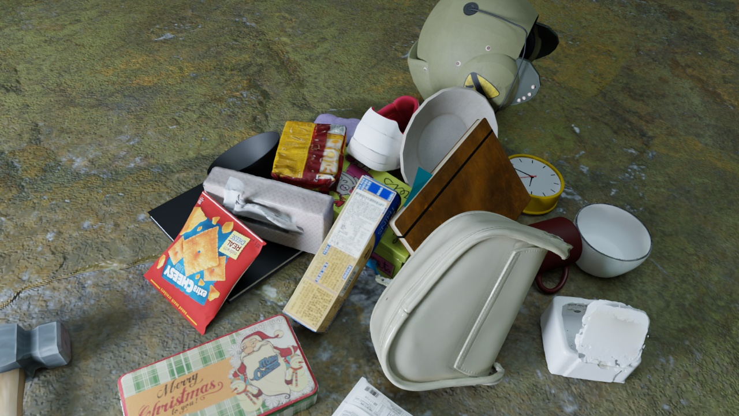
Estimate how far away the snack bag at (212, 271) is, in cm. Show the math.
Endpoints: (235, 216), (172, 305)
Physical span ≈ 14.4 cm
Span in the image = √((235 - 172)² + (305 - 216)²) = 109 px
Focal length ≈ 530 px
Distance = focal length × physical span / span in the image = 530 × 14.4 / 109 = 70.0 cm
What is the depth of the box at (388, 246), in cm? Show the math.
Endpoints: (344, 153), (392, 277)
Physical span ≈ 20.0 cm
Span in the image = √((392 - 344)² + (277 - 153)²) = 133 px
Distance = focal length × physical span / span in the image = 530 × 20.0 / 133 = 79.7 cm
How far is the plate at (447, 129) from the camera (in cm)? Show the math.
Endpoints: (400, 168), (495, 113)
Physical span ≈ 17.2 cm
Span in the image = √((495 - 400)² + (168 - 113)²) = 110 px
Distance = focal length × physical span / span in the image = 530 × 17.2 / 110 = 82.9 cm
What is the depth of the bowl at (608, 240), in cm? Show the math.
Endpoints: (581, 240), (651, 240)
Physical span ≈ 10.7 cm
Span in the image = 651 - 581 = 70 px
Distance = focal length × physical span / span in the image = 530 × 10.7 / 70 = 81.0 cm
